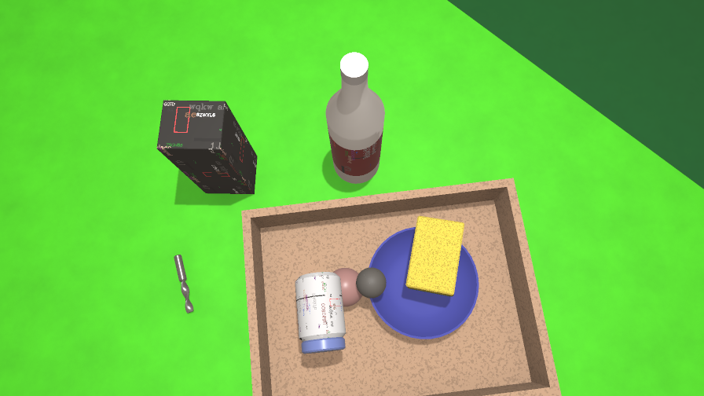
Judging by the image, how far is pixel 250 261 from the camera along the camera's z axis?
0.689 metres

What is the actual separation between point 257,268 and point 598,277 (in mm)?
517

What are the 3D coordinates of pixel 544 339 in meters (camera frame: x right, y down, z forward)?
(0.258, 0.190, 0.654)

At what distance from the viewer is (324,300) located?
63.8cm

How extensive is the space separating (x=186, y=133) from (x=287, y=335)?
0.330 metres

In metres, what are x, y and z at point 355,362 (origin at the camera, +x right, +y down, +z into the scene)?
(0.005, 0.242, 0.719)

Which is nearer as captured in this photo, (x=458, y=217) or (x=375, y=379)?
(x=375, y=379)

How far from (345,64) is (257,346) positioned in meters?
0.389

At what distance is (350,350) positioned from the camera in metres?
0.723

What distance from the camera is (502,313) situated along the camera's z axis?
734mm

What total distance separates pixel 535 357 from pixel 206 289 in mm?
493

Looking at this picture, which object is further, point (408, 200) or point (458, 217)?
point (458, 217)

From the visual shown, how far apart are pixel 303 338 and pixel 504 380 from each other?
0.305 meters

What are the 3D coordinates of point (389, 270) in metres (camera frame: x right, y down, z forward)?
(0.057, 0.111, 0.746)

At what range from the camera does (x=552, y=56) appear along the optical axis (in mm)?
1829

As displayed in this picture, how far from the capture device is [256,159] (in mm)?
804

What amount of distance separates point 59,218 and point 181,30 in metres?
0.383

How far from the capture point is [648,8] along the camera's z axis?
1878 millimetres

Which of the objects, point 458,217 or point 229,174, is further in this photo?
point 458,217

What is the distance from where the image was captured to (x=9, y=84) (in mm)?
855

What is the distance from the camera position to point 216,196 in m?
0.794
